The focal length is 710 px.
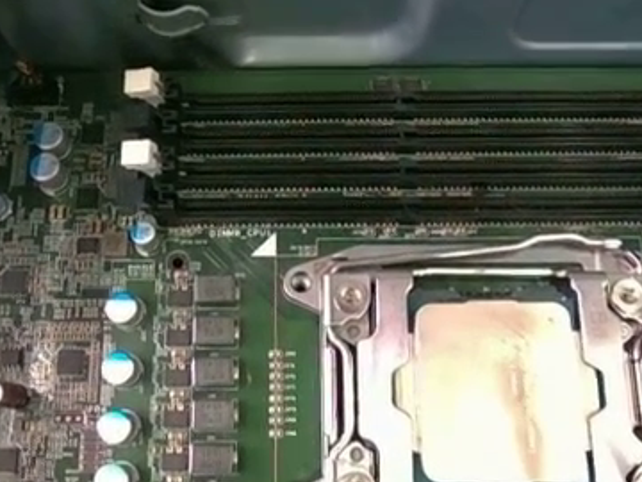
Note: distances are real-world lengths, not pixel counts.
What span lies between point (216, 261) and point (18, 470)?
7.1cm

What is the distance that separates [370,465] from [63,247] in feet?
0.32

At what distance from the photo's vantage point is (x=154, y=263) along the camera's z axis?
0.601ft

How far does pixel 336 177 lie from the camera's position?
18.9 cm

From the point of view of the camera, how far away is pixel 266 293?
7.17 inches

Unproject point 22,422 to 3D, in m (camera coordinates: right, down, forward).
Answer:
(-0.074, 0.045, 0.170)

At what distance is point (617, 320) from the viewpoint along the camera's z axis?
17.8 centimetres

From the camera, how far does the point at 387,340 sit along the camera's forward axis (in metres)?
0.17

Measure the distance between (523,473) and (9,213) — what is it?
0.14 metres

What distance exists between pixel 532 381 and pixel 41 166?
13.4 cm

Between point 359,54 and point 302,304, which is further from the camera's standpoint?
point 359,54

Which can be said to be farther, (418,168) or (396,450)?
(418,168)

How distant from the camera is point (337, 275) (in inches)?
7.09

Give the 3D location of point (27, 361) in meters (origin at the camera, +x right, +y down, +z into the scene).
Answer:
(-0.074, 0.031, 0.175)

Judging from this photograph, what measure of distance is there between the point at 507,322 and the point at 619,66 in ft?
0.28

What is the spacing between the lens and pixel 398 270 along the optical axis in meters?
0.18

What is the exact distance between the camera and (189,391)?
17.4 cm

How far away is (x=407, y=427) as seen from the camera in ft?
0.55

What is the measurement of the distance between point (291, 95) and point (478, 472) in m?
0.11

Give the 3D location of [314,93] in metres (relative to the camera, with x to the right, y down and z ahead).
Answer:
(-0.002, -0.040, 0.194)

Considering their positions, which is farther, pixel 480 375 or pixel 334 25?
pixel 334 25
